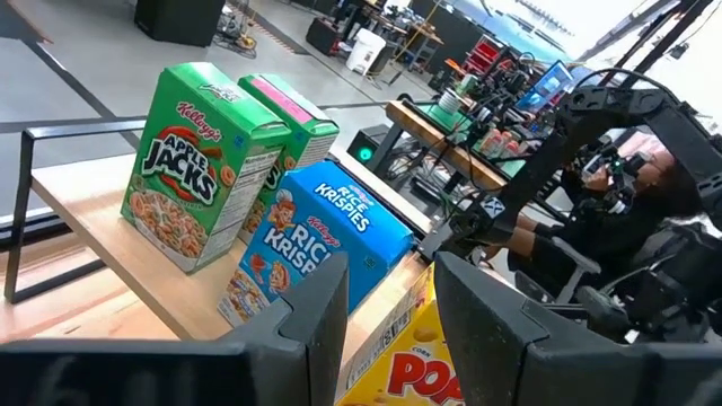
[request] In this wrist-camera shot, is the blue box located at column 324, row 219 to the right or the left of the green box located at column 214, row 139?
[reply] Right.
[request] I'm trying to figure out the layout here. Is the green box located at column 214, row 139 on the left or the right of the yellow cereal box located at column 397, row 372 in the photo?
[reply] Left.
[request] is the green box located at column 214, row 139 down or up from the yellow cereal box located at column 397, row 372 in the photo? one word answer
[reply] Up.
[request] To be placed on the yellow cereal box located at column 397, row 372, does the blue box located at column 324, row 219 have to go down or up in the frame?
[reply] Down.
